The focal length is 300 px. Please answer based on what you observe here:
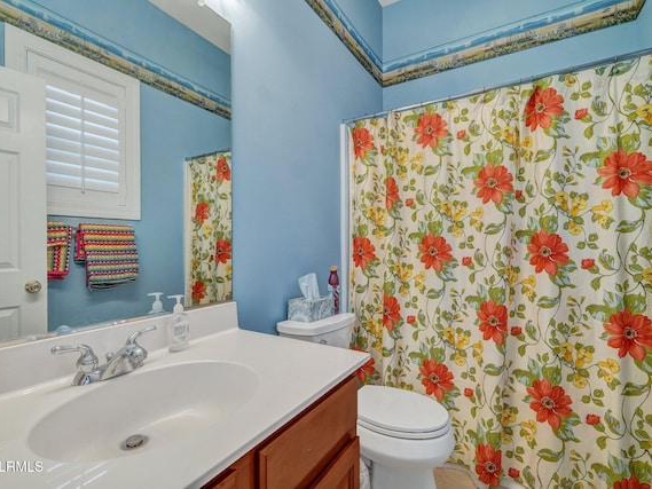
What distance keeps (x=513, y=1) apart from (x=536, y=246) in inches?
68.1

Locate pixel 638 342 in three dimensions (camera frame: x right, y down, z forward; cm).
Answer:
(121, 38, 121)

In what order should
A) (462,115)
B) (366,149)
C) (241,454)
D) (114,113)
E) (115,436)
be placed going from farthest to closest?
1. (366,149)
2. (462,115)
3. (114,113)
4. (115,436)
5. (241,454)

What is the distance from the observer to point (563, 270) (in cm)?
133

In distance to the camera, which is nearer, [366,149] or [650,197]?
[650,197]

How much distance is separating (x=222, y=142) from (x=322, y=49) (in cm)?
96

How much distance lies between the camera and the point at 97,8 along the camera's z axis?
0.75m

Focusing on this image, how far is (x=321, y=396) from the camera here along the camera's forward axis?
2.28ft

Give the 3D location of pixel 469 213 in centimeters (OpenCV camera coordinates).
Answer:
(69, -15, 150)

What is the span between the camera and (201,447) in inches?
18.4

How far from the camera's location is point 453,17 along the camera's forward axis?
218cm

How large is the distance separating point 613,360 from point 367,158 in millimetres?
1428

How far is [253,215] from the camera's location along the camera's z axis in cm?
121

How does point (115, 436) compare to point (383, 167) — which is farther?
point (383, 167)

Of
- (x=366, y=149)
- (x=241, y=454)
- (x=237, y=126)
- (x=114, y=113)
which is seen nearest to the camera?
(x=241, y=454)

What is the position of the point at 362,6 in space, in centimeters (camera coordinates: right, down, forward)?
(25, -165, 211)

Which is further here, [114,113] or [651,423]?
[651,423]

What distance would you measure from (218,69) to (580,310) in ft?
5.67

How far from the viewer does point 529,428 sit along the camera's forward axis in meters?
1.41

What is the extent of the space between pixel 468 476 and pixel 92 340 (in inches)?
70.1

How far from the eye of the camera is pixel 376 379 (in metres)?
1.78

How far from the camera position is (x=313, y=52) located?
1581mm

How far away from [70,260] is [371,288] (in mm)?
1383
